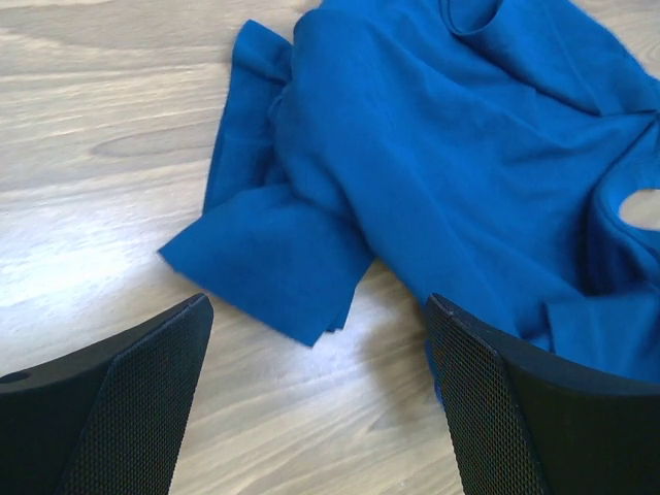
Give me the depth of pixel <230, 127>.
24.0 cm

So how far away from us is pixel <531, 144> in this picture?
31.4 cm

Judge whether pixel <98, 48> lies more than 40 cm away from the camera.
nope

How far is pixel <268, 464> from where the picture was taken?
24.6 cm

How much distance separates the camera from pixel <278, 288>?
23.0 cm

Checking: how far is pixel <529, 21> from my camera right now?
30.4 cm

How far into the scene is pixel <112, 94>, counting from the camera?
22.2 cm

